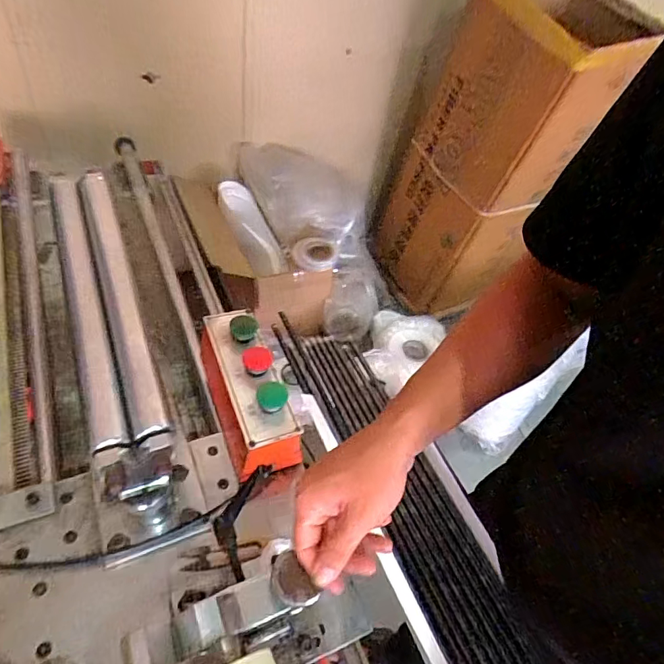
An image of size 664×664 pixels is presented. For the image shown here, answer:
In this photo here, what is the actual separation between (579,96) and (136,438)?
1397mm

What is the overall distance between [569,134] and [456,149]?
1.099 feet

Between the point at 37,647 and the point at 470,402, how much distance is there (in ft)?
1.654

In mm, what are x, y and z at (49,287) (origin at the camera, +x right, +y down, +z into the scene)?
(-555, -87, 933)

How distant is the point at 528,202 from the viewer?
166.0cm

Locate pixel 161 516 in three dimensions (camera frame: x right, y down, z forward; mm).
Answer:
(-207, 223, 577)

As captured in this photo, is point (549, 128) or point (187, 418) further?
point (549, 128)

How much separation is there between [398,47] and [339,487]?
8.676 feet

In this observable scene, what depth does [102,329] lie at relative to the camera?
55.9 cm

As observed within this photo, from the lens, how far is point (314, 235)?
5.897 feet

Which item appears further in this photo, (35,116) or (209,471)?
(35,116)

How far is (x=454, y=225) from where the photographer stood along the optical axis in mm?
1748

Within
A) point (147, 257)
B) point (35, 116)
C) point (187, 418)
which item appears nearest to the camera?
point (187, 418)

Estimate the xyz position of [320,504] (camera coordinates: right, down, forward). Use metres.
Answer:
(-0.009, 0.137, 0.379)

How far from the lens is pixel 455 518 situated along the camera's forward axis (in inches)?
24.34

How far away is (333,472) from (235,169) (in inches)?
69.39

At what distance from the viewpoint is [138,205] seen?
1.221 metres

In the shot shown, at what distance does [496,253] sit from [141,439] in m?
1.688

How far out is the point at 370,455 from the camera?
37.8 centimetres

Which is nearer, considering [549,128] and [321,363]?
[321,363]

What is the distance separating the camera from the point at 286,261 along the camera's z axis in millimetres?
1681

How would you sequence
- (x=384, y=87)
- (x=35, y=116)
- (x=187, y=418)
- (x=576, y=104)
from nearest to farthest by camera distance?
(x=187, y=418) → (x=576, y=104) → (x=35, y=116) → (x=384, y=87)

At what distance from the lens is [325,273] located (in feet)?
5.526
